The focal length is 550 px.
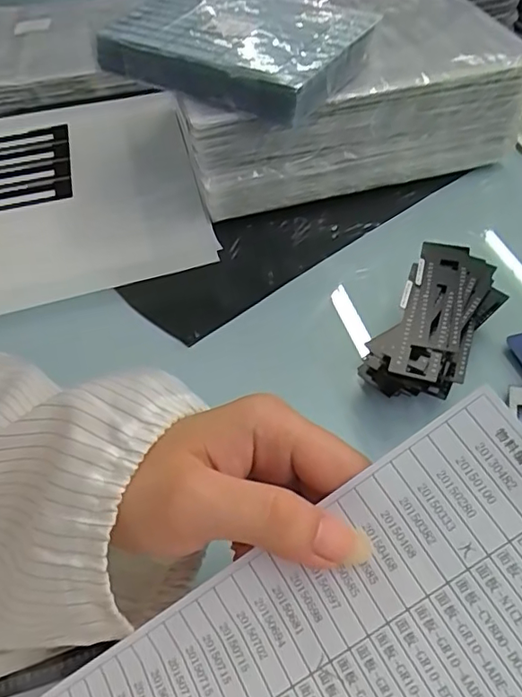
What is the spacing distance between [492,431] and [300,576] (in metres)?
0.081

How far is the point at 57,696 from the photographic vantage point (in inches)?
7.97

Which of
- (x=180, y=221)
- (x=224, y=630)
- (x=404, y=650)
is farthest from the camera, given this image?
(x=180, y=221)

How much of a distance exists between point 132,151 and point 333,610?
0.445 metres

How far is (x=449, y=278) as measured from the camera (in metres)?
0.336

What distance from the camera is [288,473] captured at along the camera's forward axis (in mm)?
196

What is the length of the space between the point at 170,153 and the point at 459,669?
0.428m

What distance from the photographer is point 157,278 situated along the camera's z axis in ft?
1.329

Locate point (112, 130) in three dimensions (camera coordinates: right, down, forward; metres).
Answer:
(-0.147, -0.216, 0.555)

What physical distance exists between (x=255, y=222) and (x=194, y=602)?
1.071ft

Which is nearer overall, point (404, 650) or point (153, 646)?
point (404, 650)

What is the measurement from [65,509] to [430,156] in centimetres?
39.9

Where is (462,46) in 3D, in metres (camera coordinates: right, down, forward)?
(0.154, -0.231, 0.423)

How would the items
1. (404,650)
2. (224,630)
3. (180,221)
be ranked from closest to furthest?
(404,650), (224,630), (180,221)

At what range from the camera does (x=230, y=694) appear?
184 mm

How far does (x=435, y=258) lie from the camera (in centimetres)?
34.3

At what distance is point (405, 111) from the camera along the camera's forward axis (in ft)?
1.359

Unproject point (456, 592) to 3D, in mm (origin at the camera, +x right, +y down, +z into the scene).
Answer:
(61, 75, 169)

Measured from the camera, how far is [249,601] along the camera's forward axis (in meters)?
0.190

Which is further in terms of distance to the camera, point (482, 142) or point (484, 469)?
point (482, 142)

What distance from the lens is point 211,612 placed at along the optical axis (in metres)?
0.193

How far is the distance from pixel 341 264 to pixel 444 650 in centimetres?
39.7

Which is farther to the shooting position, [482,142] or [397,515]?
[482,142]
